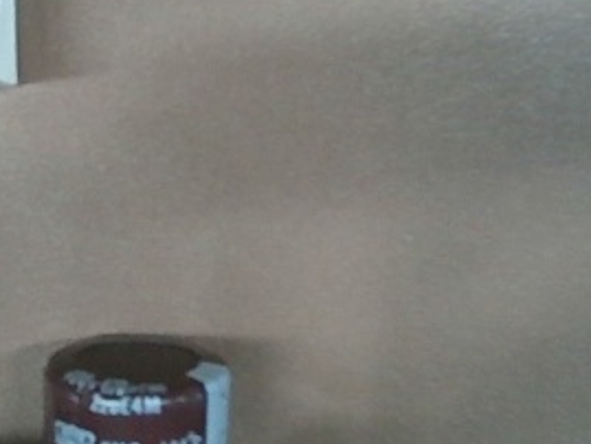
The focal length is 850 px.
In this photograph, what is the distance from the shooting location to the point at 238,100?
0.480 feet

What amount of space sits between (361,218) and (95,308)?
50mm

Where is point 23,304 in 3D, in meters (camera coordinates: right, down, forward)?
(-0.049, 0.015, 0.148)

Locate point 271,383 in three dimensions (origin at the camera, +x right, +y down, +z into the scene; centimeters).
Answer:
(-0.5, 2.9, 15.5)

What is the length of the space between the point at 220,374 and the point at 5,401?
0.144ft

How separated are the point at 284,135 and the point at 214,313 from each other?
3.4cm

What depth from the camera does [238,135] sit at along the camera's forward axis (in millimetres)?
147

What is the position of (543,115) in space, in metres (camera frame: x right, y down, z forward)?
(0.042, -0.018, 0.152)

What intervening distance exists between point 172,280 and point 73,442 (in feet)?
0.12

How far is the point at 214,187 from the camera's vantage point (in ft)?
0.49

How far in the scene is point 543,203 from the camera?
0.506 ft

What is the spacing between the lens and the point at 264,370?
0.15 m

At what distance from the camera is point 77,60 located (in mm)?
142

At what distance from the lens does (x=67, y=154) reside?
145 millimetres

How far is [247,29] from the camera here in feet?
0.47

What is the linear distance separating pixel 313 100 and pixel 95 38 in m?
0.04

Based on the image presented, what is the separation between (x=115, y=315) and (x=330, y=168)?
0.05m

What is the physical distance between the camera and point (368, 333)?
155 millimetres
